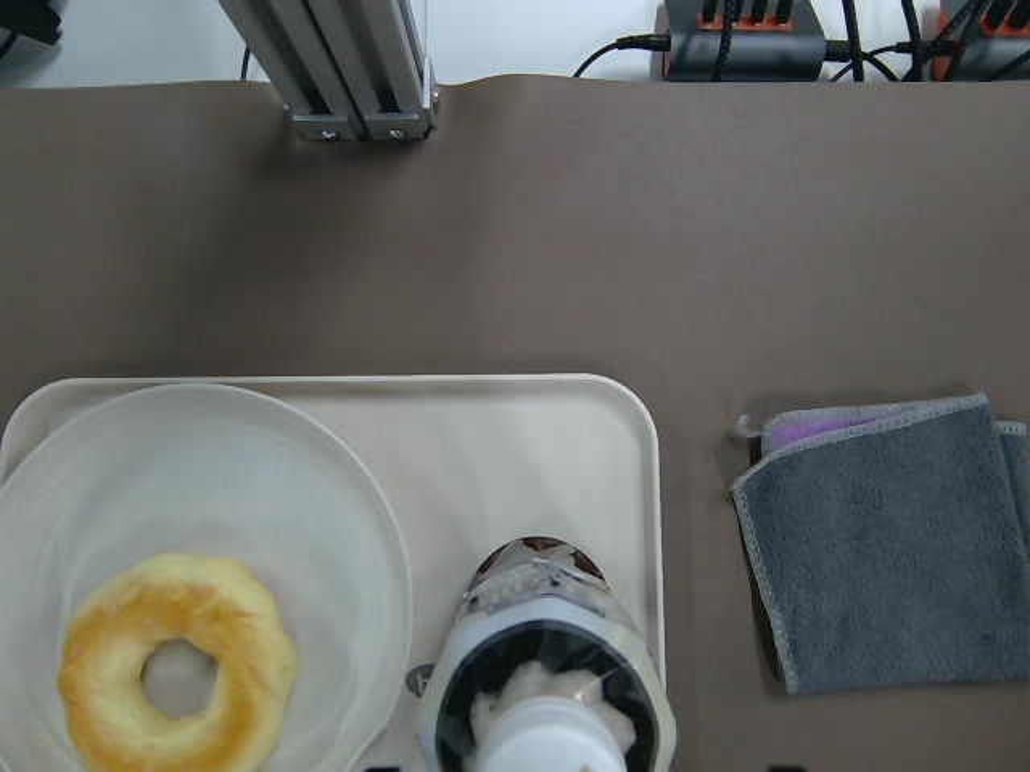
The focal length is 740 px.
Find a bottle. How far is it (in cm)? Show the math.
Pixel: (544, 682)
Edges: (441, 654), (647, 654)
Size in the image = 647 - 441 = 206 px
Actual size ≈ 6.1 cm
Depth = focal length · actual size / size in the image = 740 · 6.1 / 206 = 21.9 cm
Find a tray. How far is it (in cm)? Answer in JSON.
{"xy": [480, 459], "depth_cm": 35.5}
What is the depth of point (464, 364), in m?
0.361
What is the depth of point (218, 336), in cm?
36.4
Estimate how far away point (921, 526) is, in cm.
34.3
